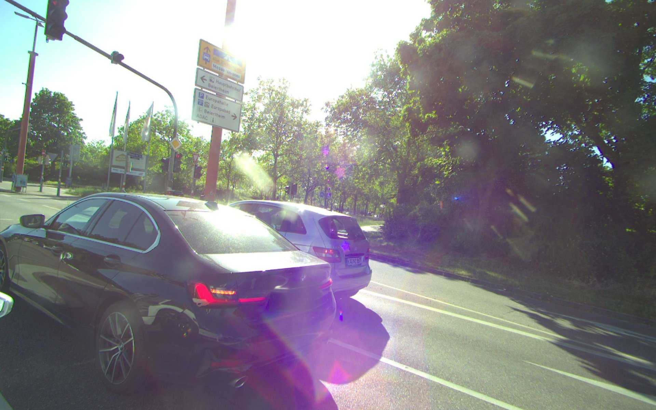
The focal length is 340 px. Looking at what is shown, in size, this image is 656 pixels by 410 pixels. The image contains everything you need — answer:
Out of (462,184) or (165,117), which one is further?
(165,117)

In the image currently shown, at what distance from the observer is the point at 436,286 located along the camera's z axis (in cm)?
907

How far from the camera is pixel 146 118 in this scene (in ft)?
114

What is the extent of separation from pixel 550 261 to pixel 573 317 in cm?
466

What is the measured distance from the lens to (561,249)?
11701 millimetres

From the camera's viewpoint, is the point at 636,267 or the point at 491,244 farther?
the point at 491,244

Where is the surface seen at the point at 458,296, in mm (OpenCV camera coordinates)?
(3140, 1913, 8196)

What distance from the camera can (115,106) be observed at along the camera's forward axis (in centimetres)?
3317

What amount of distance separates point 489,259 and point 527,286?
289cm

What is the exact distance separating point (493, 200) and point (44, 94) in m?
67.9

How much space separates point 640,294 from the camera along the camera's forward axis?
9.84 m

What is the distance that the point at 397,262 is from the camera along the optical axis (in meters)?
12.8

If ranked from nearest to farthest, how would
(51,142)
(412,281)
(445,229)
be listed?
(412,281)
(445,229)
(51,142)

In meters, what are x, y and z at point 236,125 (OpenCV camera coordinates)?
(-3.78, -3.46, 13.67)

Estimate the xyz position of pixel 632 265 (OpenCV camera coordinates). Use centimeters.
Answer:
(956, 158, 1064)

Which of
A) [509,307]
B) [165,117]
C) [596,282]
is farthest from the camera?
[165,117]

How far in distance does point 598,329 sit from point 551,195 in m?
9.31

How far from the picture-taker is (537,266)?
1177 centimetres

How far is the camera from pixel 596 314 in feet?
26.9

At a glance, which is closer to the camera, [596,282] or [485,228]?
[596,282]

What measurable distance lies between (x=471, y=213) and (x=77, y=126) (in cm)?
6313

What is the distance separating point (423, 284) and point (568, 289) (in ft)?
15.8

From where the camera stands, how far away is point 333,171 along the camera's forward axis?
3115cm
